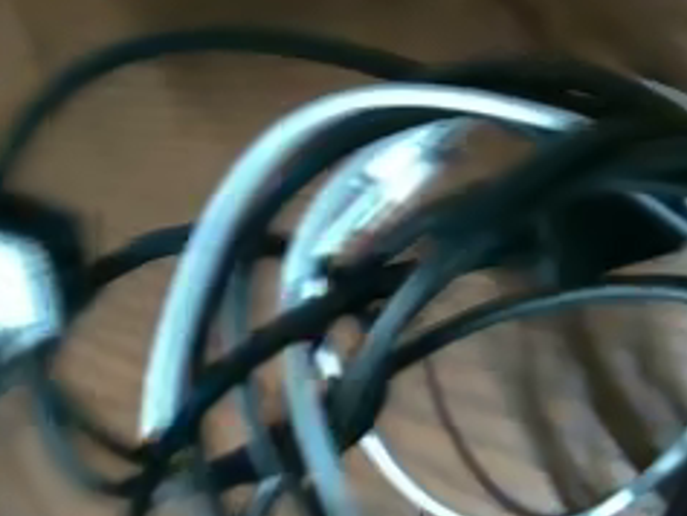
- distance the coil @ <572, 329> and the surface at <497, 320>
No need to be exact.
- 17 millimetres
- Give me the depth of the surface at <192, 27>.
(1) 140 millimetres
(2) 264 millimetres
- 2
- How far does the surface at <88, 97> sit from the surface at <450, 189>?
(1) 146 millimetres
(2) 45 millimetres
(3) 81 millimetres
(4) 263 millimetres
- 1
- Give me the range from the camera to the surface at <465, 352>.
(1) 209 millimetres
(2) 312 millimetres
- 1
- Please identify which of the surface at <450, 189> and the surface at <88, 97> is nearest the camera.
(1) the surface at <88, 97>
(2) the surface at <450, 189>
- 2
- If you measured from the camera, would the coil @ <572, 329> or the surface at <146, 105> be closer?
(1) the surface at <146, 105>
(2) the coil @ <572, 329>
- 2
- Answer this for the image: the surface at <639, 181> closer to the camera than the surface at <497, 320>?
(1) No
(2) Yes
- 2
